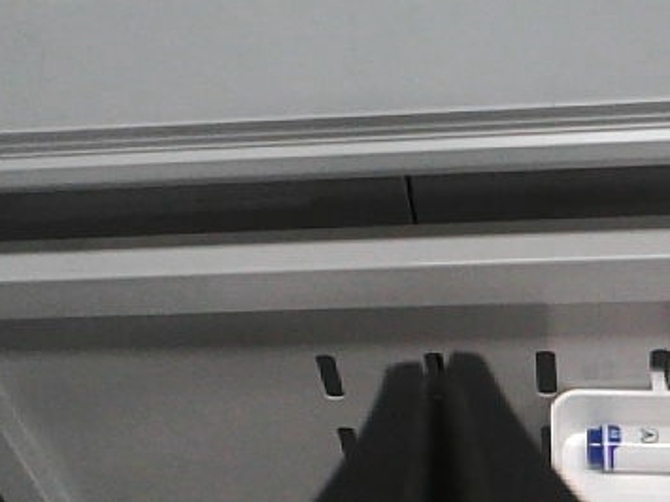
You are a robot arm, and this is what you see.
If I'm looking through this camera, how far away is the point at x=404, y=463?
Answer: 88 mm.
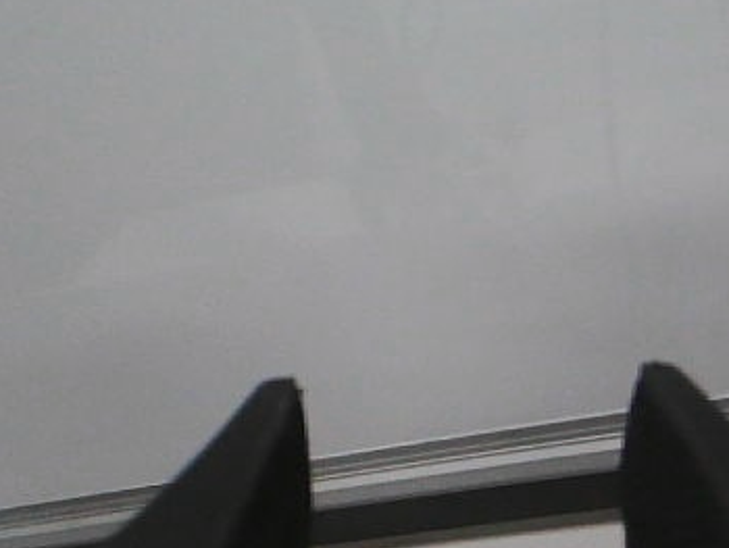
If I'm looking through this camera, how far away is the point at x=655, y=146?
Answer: 274 mm.
